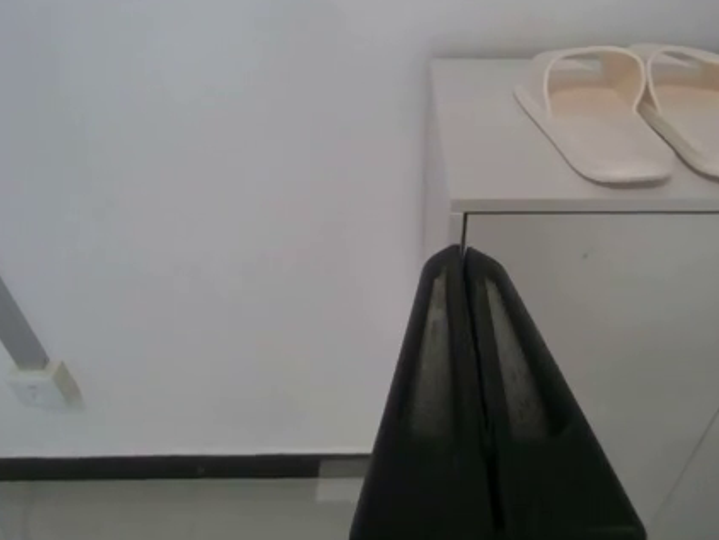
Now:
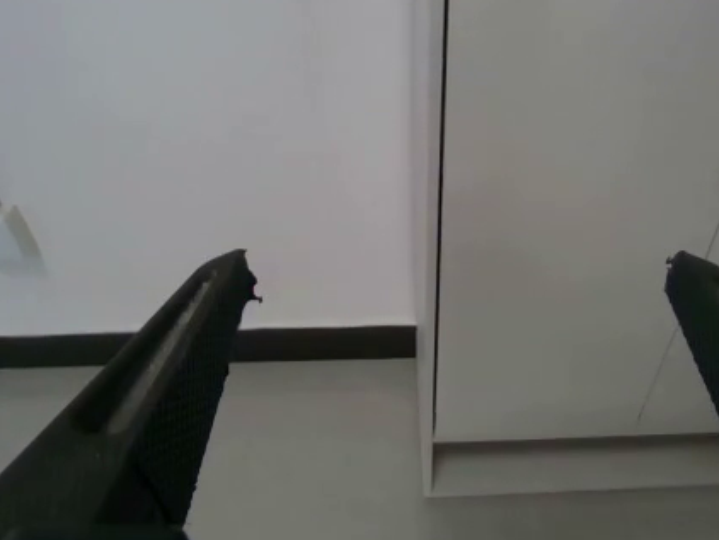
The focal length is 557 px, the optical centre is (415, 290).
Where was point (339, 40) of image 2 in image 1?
[358, 249]
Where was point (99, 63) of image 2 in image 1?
[143, 265]
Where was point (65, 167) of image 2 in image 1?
[108, 337]
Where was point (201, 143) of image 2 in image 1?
[231, 321]
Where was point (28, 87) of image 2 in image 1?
[78, 281]
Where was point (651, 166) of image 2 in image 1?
[621, 440]
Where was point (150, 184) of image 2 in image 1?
[183, 349]
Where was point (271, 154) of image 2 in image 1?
[293, 328]
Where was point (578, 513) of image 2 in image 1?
out of view
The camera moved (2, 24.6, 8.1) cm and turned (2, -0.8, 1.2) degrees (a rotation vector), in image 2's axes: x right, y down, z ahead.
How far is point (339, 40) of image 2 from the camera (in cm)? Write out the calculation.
In image 1: (358, 249)
Lens distortion: small
Corrected for the turn = (358, 249) rotated by (-2, 0.8, -1.2) degrees = (365, 270)
Disparity in y = 270 - 40 = 230 px
Pixels from centre = 270 - 290 = -20 px
Depth = (focal length · move down - pixels from centre · move ahead) / disparity = (557 · 24.6 - (-20) · 8.1) / 230 = (13702.2 - (-162)) / 230 = 13864.2 / 230 = 60.3 cm
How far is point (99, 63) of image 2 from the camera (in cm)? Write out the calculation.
In image 1: (143, 265)
Lens distortion: small
Corrected for the turn = (143, 265) rotated by (-2, 0.8, -1.2) degrees = (153, 290)
Disparity in y = 290 - 63 = 227 px
Pixels from centre = 290 - 290 = 0 px
Depth = (focal length · move down - pixels from centre · move ahead) / disparity = (557 · 24.6 - 0 · 8.1) / 227 = (13702.2 - 0) / 227 = 13702.2 / 227 = 60.4 cm
